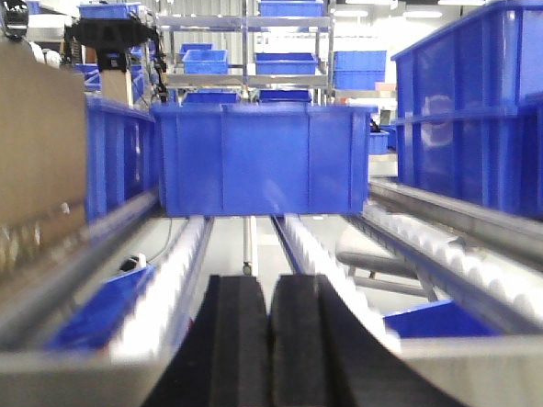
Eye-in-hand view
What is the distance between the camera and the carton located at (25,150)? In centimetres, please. The carton located at (25,150) sits about 41.3 cm away.
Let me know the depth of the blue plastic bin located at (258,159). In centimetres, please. 70.5 cm.
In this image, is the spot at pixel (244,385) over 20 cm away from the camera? No
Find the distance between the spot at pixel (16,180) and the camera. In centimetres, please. That's 39.6 cm.
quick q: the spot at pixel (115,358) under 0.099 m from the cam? No
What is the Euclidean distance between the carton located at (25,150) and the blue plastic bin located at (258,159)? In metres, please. It's about 0.357 m.
